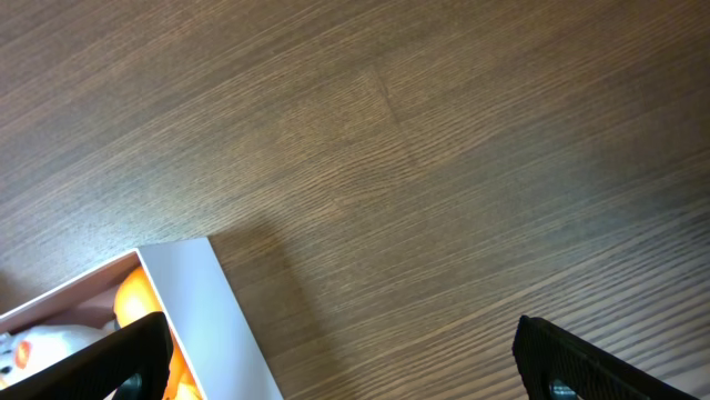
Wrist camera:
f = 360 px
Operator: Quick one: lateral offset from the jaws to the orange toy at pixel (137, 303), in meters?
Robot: left: 0.153
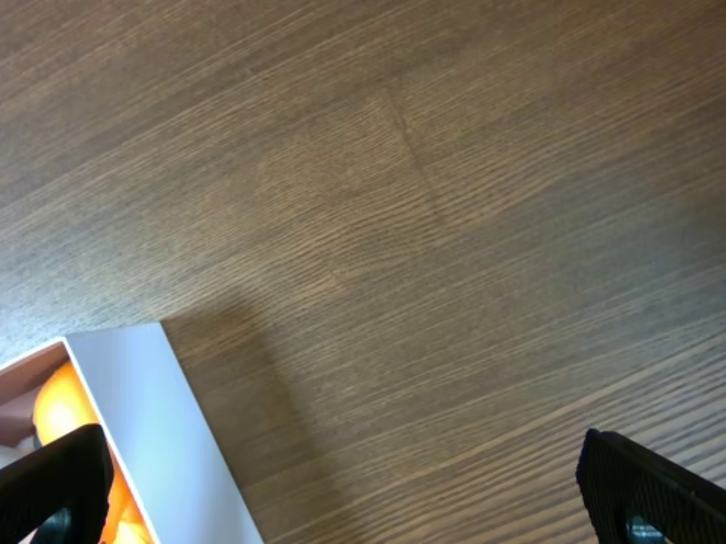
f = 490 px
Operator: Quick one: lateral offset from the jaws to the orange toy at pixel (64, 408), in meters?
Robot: left: 0.153
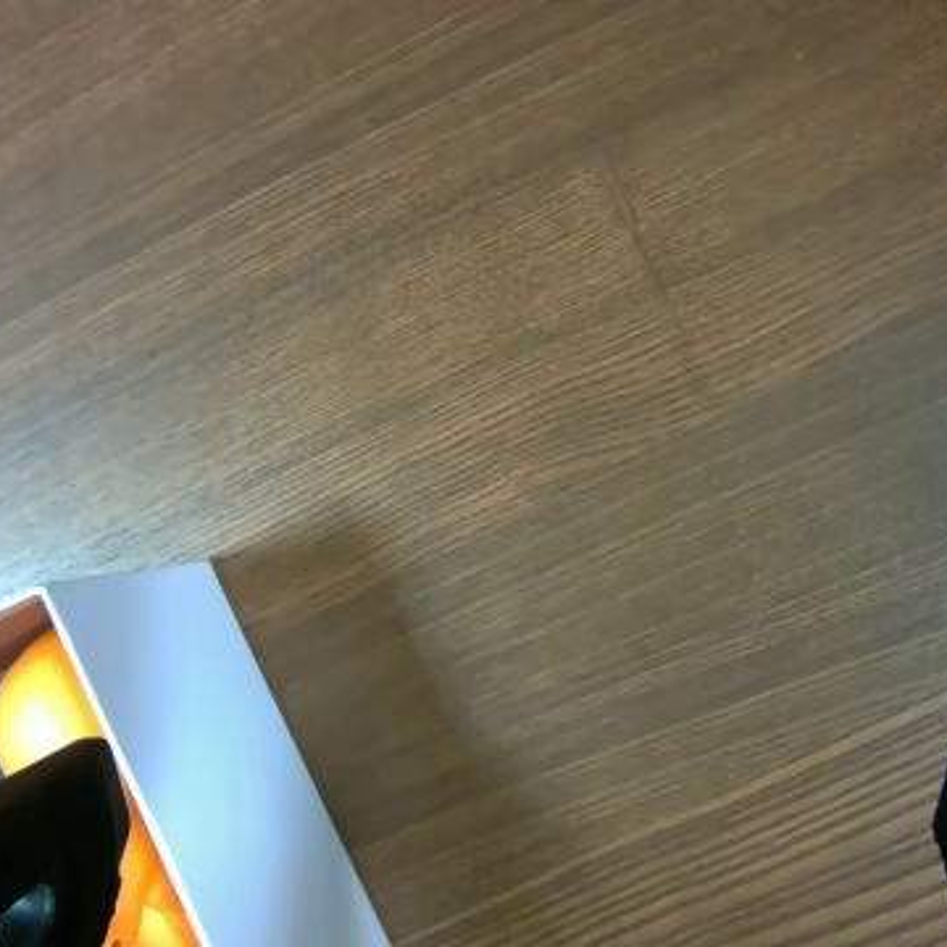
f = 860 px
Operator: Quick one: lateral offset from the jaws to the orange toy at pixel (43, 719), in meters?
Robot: left: 0.153
